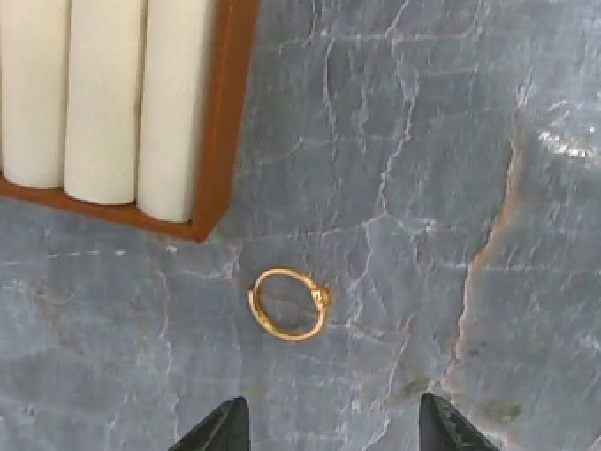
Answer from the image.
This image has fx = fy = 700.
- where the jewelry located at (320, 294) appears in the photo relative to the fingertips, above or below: Above.
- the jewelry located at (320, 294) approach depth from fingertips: 3.9 centimeters.
